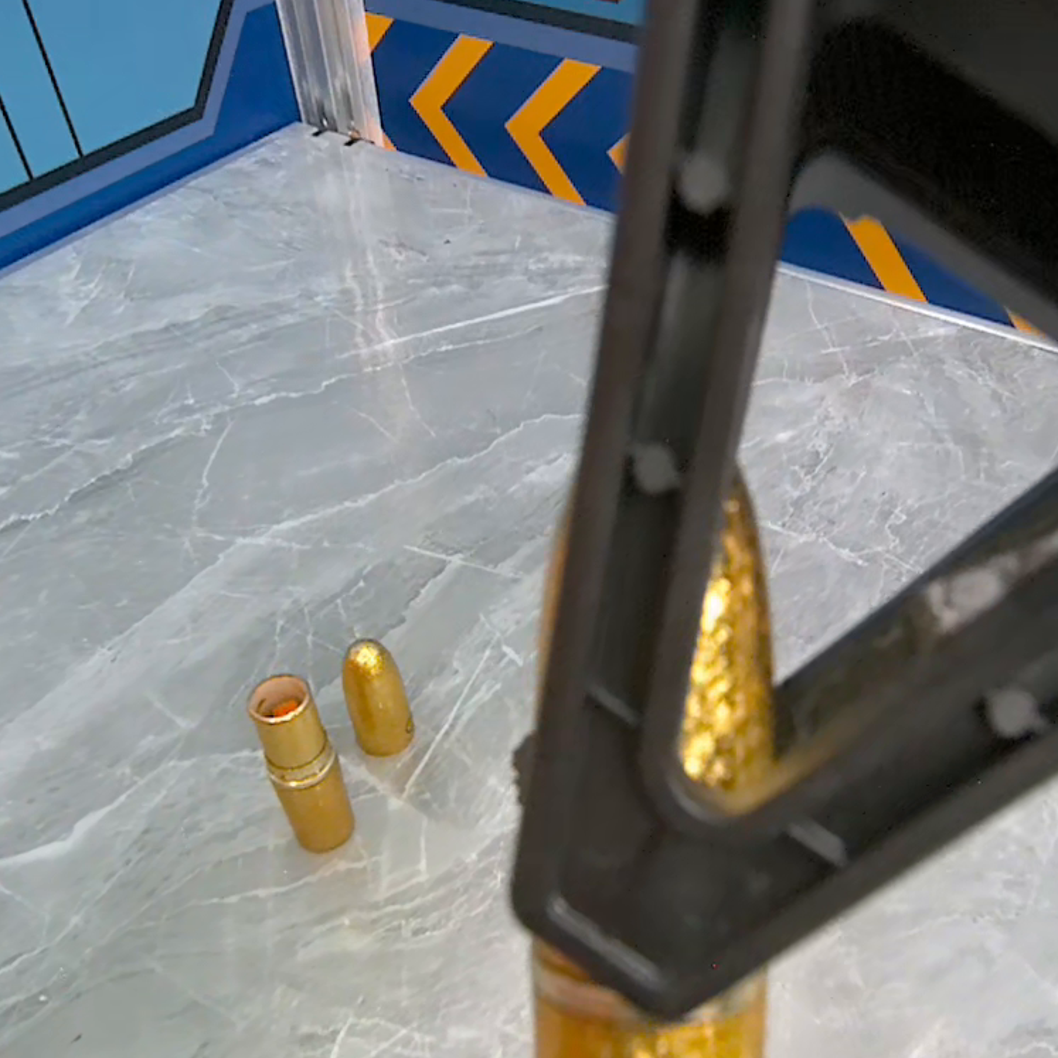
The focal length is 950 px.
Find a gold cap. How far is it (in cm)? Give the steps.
Location: (373, 684)
Edges: (360, 641), (392, 754)
Size in pixels = √((392 - 360)² + (754 - 641)²) = 117 px
Real size ≈ 3.9 cm
Depth = focal length × real size / size in pixels = 950 × 3.9 / 117 = 31.7 cm
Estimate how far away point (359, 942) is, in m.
0.273
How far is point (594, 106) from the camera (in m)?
0.623
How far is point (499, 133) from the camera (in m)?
0.668
